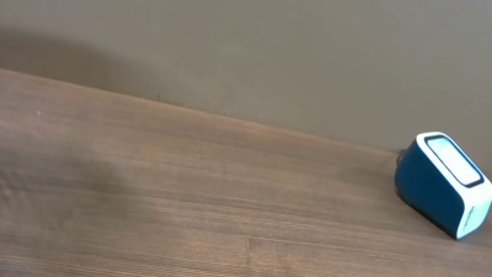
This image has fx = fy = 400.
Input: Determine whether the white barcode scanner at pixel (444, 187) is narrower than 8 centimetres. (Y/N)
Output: N
